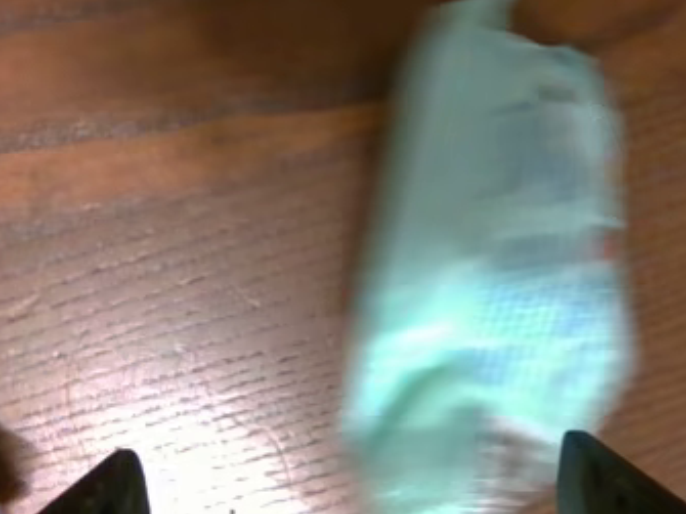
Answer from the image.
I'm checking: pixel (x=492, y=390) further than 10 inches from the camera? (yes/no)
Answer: no
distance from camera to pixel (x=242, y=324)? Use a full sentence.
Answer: The range from the camera to pixel (x=242, y=324) is 7.0 inches.
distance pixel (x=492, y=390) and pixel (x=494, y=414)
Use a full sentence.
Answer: Pixel (x=492, y=390) and pixel (x=494, y=414) are 0.3 inches apart.
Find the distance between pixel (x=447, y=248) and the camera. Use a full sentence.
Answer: Pixel (x=447, y=248) is at a depth of 7.2 inches.
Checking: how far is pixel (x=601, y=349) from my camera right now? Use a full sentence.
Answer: The camera is separated from pixel (x=601, y=349) by 7.8 inches.
